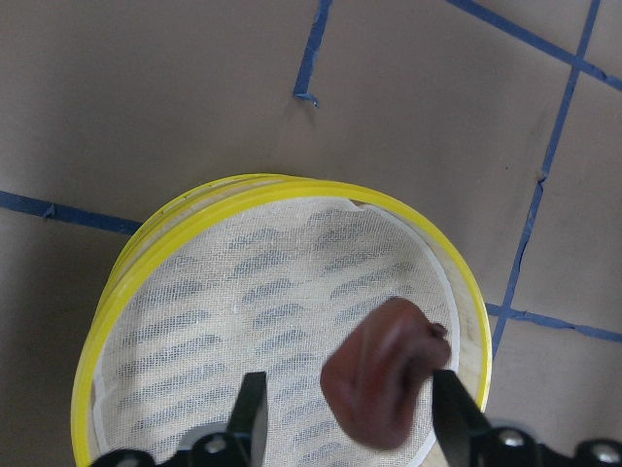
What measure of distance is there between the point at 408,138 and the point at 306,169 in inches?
3.50

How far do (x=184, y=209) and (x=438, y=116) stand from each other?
227 millimetres

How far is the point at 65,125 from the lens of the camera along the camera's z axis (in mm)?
286

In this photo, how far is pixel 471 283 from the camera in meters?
0.286

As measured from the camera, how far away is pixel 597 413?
49.5 cm

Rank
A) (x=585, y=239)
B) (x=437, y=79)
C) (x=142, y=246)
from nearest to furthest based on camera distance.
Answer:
(x=142, y=246)
(x=437, y=79)
(x=585, y=239)

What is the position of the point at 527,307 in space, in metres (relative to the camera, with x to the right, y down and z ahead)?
(0.200, 0.072, 0.437)

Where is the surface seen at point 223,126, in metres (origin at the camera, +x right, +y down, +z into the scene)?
(-0.067, -0.073, 0.316)

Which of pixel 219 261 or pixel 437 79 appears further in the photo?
pixel 437 79

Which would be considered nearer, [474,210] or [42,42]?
[42,42]

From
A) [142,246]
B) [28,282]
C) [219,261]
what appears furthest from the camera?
[28,282]

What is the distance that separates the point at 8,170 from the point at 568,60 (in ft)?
1.465

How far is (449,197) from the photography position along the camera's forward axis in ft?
1.268

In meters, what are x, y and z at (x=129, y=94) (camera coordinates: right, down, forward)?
(-0.123, -0.089, 0.294)

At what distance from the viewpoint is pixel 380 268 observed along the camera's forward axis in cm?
30.2

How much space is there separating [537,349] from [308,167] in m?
0.299

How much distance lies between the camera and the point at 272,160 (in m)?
0.331

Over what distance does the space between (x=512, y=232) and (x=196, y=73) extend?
0.301 meters

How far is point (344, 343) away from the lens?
0.674 ft

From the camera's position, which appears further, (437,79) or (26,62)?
(437,79)

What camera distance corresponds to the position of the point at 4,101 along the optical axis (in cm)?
27.3

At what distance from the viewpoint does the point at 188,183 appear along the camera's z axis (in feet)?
1.035

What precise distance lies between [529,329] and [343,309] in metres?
0.234
